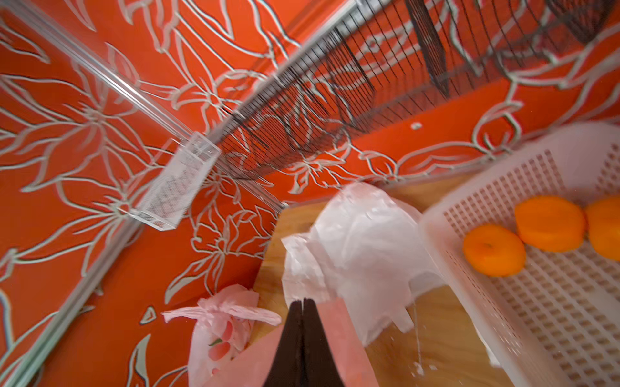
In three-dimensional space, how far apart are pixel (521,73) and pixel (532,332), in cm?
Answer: 36.1
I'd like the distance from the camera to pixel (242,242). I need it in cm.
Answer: 84.8
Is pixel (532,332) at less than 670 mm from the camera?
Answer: yes
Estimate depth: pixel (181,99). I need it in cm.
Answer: 62.8
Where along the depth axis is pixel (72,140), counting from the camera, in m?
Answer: 0.562
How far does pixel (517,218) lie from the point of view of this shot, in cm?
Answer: 33.0
